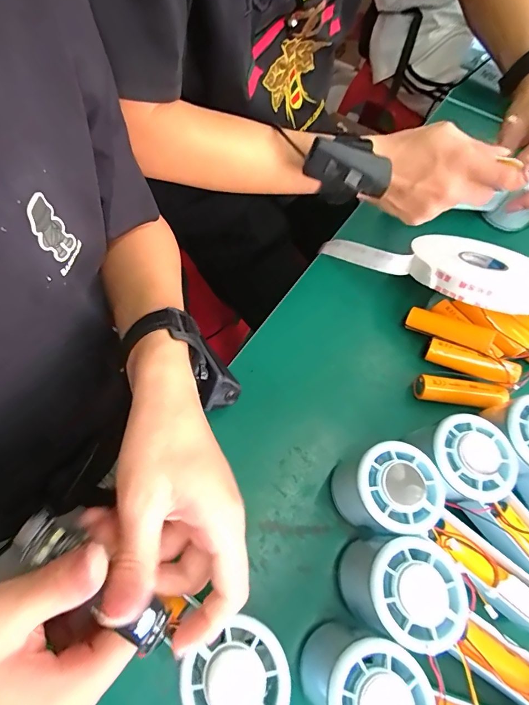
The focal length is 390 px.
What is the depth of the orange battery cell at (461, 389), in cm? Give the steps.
Edges: (412, 385), (509, 400)
True size ≈ 8.5 cm
Size in pixels = √((509 − 412)² + (400 − 385)²) = 98 px
Depth = focal length × true size / size in pixels = 390 × 8.5 / 98 = 33.8 cm
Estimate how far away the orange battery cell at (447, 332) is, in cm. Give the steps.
Edges: (404, 321), (501, 353)
True size ≈ 9.3 cm
Size in pixels = √((501 − 404)² + (353 − 321)²) = 102 px
Depth = focal length × true size / size in pixels = 390 × 9.3 / 102 = 35.6 cm
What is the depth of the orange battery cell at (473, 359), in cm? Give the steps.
Edges: (426, 349), (519, 378)
True size ≈ 8.5 cm
Size in pixels = √((519 − 426)² + (378 − 349)²) = 97 px
Depth = focal length × true size / size in pixels = 390 × 8.5 / 97 = 34.2 cm
